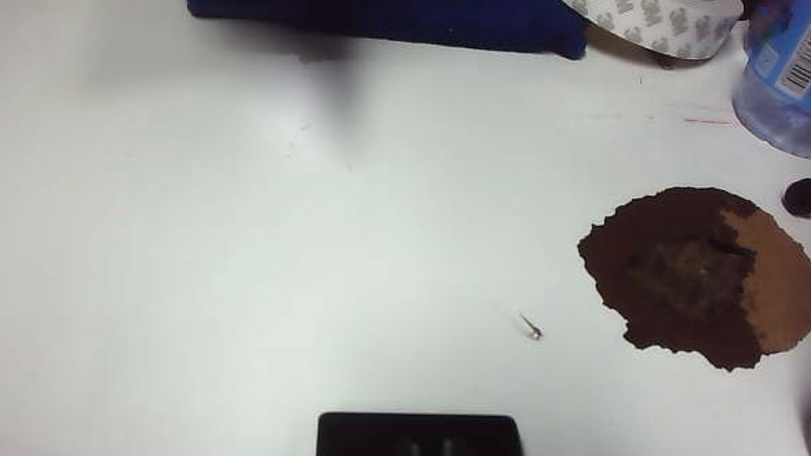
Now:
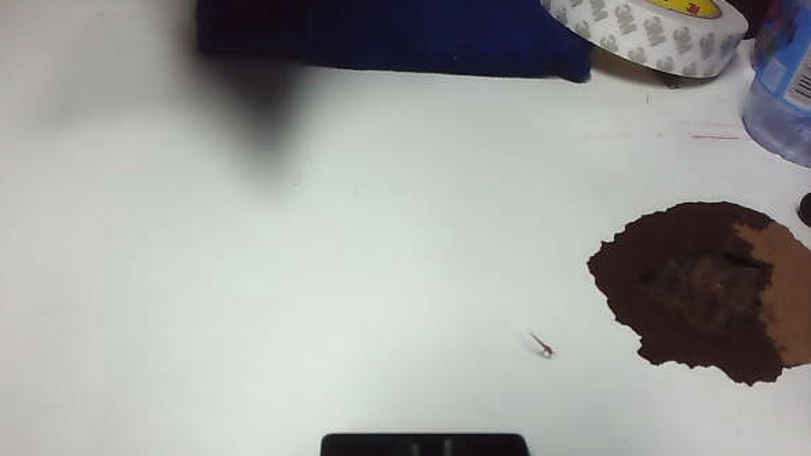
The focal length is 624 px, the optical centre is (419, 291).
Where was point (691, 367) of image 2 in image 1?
[674, 352]
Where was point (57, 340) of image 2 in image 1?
[50, 312]
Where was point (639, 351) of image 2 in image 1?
[625, 336]
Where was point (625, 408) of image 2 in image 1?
[610, 391]
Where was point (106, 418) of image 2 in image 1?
[102, 391]
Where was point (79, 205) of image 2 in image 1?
[69, 173]
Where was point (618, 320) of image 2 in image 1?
[606, 304]
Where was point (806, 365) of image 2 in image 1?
[783, 353]
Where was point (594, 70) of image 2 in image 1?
[588, 48]
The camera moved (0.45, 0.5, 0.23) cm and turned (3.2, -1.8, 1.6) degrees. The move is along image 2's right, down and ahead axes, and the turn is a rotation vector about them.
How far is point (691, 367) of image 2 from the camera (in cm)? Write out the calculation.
Match in image 1: (674, 352)
Lens distortion: small
Without the rotation = (674, 352) rotated by (-3.2, 1.8, -1.6) degrees = (701, 381)
Shift in y = 381 - 367 = 14 px
Pixels from centre = 381 - 291 = 90 px
Depth = (focal length * move down - pixels from centre * move ahead) / shift = (624 * 0.5 - 90 * 0.23) / 14 = (312 - 20.7) / 14 = 291.3 / 14 = 20.8 cm
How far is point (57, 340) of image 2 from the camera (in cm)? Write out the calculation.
Match in image 1: (50, 312)
Lens distortion: small
Without the rotation = (50, 312) rotated by (-3.2, 1.8, -1.6) degrees = (76, 356)
Shift in x = 76 - 57 = 19 px
Pixels from centre = 76 - 419 = -343 px
Depth = (focal length * move right - pixels from centre * move ahead) / shift = (624 * 0.45 - (-343) * 0.23) / 19 = (280.8 - (-78.89)) / 19 = 359.69 / 19 = 18.9 cm
